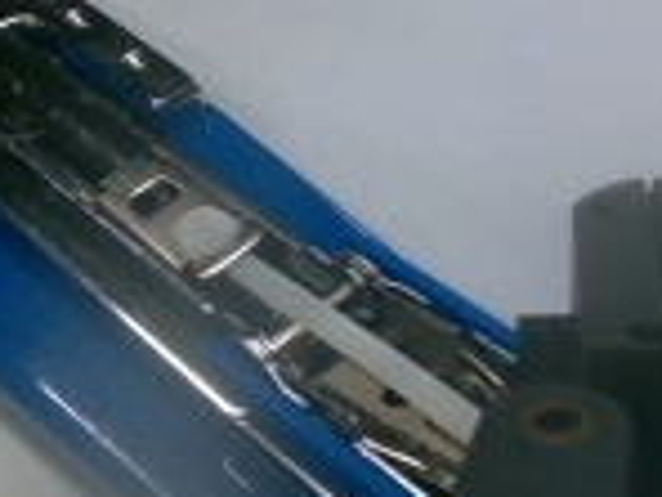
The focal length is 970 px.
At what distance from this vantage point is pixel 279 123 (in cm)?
19.0

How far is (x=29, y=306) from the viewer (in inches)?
5.88

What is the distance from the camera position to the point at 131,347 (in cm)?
13.9

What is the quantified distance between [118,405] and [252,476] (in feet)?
0.078

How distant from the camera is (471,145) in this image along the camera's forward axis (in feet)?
0.600

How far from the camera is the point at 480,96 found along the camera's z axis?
0.629ft

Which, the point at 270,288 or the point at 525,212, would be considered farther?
the point at 525,212

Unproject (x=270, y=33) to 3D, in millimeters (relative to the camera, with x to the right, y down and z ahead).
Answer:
(-12, -45, 210)

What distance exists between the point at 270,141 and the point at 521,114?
0.157 ft

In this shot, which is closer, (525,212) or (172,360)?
(172,360)

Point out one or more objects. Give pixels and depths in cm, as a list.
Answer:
- stapler (127, 275): 14.0 cm

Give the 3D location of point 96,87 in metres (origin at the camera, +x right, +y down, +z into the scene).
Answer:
(-0.038, -0.027, 0.176)

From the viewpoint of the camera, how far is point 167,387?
136 mm

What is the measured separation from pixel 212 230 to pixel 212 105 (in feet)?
0.203

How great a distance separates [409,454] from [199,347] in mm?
40

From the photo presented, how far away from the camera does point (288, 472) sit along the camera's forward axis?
11.6 centimetres

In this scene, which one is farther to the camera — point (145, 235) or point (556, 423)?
point (145, 235)

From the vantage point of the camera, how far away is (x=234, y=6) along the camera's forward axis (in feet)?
0.711
